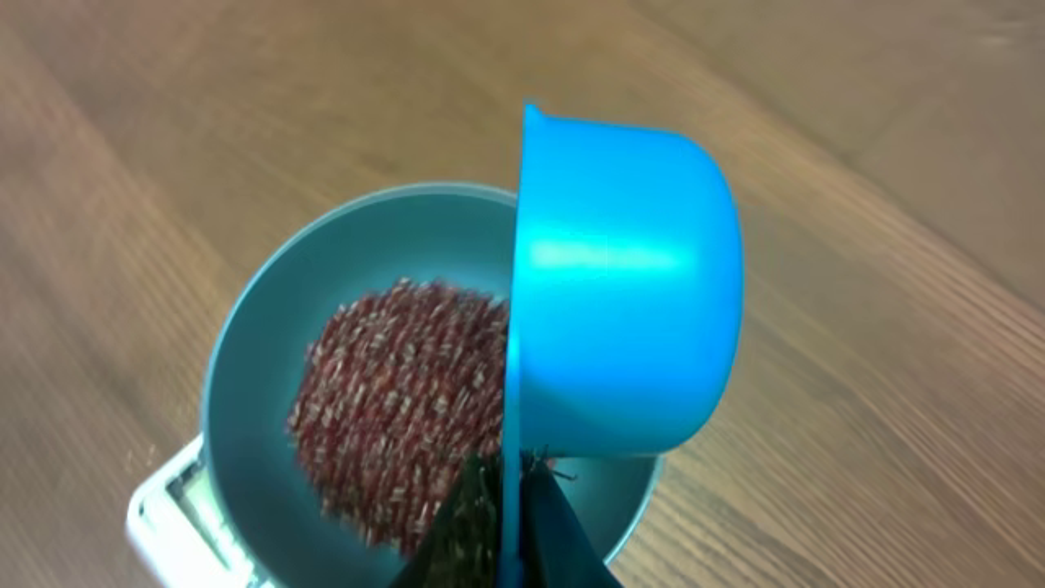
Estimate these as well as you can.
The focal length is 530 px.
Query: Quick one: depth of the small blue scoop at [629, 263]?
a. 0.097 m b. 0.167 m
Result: a
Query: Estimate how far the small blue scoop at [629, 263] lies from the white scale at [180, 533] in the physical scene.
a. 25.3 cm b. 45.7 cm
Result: a
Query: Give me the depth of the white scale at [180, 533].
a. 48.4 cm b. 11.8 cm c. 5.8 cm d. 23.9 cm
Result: d
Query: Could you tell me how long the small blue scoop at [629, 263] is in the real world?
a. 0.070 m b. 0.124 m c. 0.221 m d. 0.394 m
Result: a
